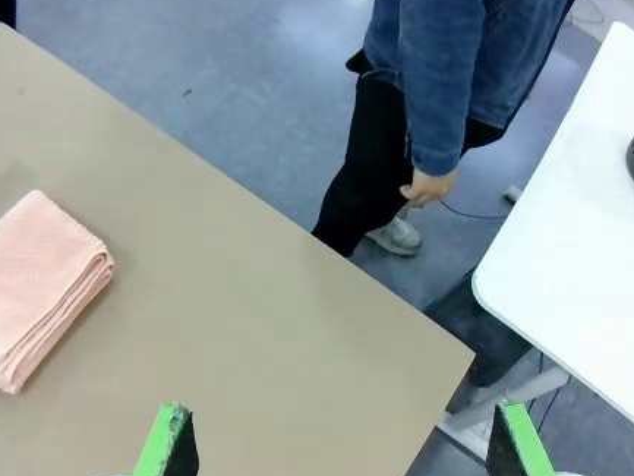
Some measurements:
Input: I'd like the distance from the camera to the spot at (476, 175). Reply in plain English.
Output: The picture puts the spot at (476, 175) at a depth of 215.1 cm.
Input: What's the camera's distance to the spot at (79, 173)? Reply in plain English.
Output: From the lens, the spot at (79, 173) is about 82.2 cm away.
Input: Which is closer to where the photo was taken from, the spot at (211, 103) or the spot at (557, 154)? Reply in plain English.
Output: Between the spot at (557, 154) and the spot at (211, 103), the nearer to the camera turns out to be the spot at (557, 154).
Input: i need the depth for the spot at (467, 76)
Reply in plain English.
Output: In camera coordinates, the spot at (467, 76) has a depth of 74.1 cm.
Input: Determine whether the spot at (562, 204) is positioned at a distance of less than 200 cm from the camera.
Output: yes
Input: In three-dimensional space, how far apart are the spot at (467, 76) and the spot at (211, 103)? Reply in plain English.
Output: Measured point to point, the spot at (467, 76) and the spot at (211, 103) are 154.2 cm apart.
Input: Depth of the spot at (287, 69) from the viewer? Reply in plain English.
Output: From where the picture was taken, the spot at (287, 69) is about 225.9 cm away.
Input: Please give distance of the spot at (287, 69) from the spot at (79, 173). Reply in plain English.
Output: The distance separating the spot at (287, 69) and the spot at (79, 173) is roughly 159.3 cm.
